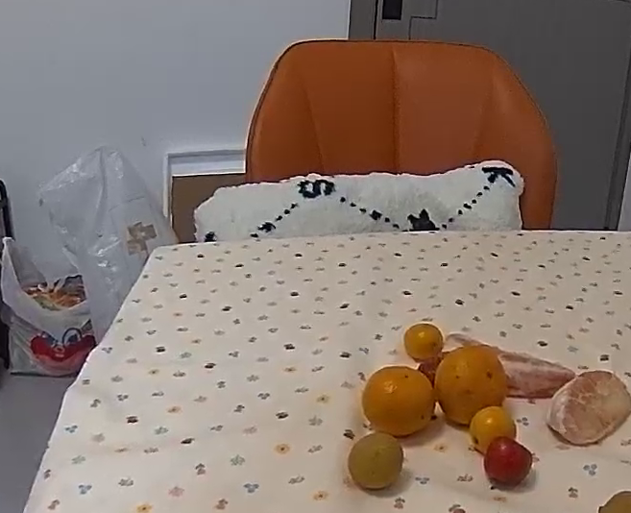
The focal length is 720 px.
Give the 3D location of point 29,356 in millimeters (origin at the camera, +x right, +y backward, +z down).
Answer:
(-815, -1889, 244)

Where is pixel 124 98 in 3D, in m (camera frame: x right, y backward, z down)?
(-0.550, -1.948, -0.454)

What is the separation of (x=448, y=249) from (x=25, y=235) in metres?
1.73

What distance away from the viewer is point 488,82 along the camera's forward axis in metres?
1.09

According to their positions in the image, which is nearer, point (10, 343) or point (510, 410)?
point (510, 410)

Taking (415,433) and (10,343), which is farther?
(10,343)

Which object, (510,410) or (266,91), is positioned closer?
(510,410)

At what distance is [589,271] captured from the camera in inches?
23.86

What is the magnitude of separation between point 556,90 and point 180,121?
1.09m

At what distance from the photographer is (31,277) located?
6.444 feet

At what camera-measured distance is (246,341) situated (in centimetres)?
48.8

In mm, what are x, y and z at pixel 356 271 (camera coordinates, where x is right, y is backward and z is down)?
(34, -598, 12)

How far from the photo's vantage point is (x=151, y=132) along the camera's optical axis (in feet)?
6.52

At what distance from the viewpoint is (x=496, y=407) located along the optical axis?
36.7 cm

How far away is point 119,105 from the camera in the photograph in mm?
1954

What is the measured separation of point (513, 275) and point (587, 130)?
1.66m

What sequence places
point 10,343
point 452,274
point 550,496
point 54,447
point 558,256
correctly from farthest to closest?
point 10,343 → point 558,256 → point 452,274 → point 54,447 → point 550,496

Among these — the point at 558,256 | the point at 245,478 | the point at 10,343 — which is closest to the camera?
the point at 245,478

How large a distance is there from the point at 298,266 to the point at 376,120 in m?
0.55

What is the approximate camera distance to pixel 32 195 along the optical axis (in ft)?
6.61

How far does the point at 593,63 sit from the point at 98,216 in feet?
4.77

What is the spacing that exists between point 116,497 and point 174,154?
5.766 feet

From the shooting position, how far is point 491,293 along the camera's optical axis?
0.55 metres
